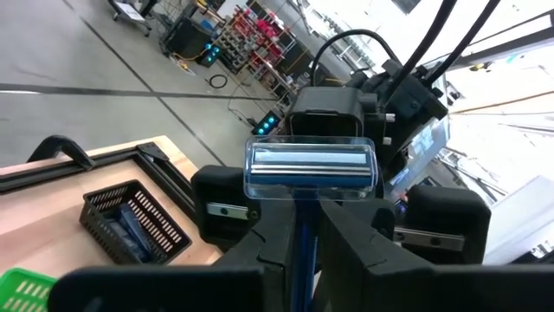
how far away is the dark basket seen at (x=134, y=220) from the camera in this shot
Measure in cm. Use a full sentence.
Looking through the camera, the dark basket seen at (x=134, y=220) is about 46.2 cm away.
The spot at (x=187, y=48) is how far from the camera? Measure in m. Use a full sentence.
The camera is separated from the spot at (x=187, y=48) by 3.946 m.
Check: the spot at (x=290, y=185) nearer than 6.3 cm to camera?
no
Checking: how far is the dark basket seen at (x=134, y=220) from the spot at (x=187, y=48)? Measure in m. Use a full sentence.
The actual distance between the dark basket seen at (x=134, y=220) and the spot at (x=187, y=48) is close to 4.000 m.
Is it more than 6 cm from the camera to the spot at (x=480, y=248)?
yes
